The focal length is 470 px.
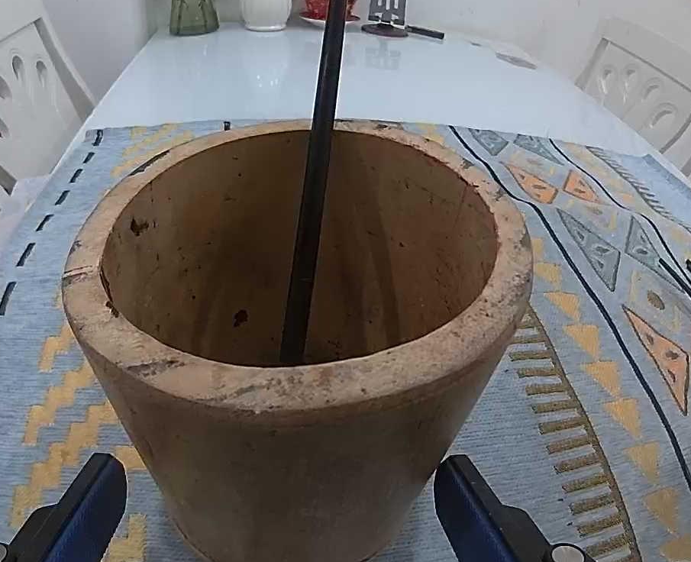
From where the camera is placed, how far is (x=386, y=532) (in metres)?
0.122

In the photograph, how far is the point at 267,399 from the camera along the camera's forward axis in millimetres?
61

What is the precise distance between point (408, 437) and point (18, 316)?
22.9 cm

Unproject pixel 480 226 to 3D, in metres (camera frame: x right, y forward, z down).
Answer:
(0.030, 0.099, -0.012)

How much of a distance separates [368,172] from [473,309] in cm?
6.1

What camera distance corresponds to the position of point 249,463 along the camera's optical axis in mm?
70

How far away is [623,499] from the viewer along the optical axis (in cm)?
17.5

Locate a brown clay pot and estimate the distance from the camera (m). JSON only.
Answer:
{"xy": [294, 473], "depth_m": 0.073}

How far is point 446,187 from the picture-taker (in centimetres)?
11.0

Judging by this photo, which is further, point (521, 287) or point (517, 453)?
point (517, 453)

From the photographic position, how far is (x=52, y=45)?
1.783 feet

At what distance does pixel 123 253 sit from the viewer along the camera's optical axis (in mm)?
94

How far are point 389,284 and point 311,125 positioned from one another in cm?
5.1

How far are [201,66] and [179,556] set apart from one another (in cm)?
61.9

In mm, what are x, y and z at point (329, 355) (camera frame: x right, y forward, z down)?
(-6, 167, 27)

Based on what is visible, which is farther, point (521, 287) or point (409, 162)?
point (409, 162)

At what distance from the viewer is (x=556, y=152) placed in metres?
0.472

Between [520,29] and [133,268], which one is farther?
[520,29]
